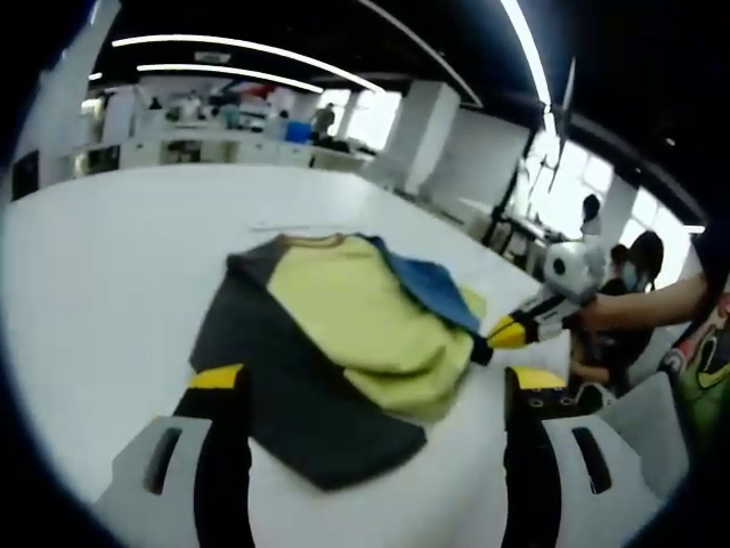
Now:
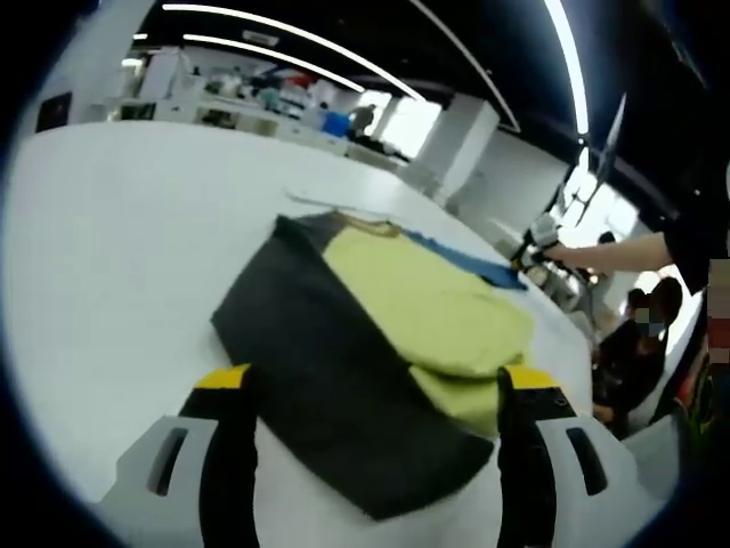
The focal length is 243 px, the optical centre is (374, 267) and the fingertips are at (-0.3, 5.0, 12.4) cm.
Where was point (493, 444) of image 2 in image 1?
[423, 428]
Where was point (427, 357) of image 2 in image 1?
[358, 360]
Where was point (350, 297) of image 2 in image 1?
[293, 317]
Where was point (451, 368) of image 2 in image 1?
[379, 367]
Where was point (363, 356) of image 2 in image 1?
[304, 365]
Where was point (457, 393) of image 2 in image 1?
[388, 387]
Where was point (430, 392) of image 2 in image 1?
[363, 388]
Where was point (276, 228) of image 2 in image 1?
[228, 269]
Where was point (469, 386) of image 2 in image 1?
[398, 380]
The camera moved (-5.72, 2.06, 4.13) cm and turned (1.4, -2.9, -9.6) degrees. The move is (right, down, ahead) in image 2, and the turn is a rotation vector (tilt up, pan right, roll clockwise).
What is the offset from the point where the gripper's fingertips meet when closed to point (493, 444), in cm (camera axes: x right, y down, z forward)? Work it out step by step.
In image 1: (423, 428)
Lens distortion: too large to triangulate
Estimated depth ≈ 11.9 cm
Right of the camera ≈ 8.2 cm
Down from the camera ≈ 12.2 cm
From the fingertips = (right, down, depth) - fingertips = (8.2, 12.2, 11.9) - (-0.3, 5.0, 12.4) = (8.5, 7.2, -0.5) cm
If I closed now, would that point be between the fingertips? no
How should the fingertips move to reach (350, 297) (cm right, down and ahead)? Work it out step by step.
In image 1: (293, 317)
Lens distortion: too large to triangulate
Estimated depth ≈ 19.3 cm
Right of the camera = (x - centre x) × depth / focal length = (350 - 374) × 19.3 / 243 = -1.9 cm
Down from the camera = (y - centre y) × depth / focal length = (297 - 267) × 19.3 / 243 = 2.4 cm
From the fingertips = (right, down, depth) - fingertips = (-1.9, 2.4, 19.3) - (-0.3, 5.0, 12.4) = (-1.6, -2.6, 6.9) cm
If I closed now, would that point be between the fingertips? no
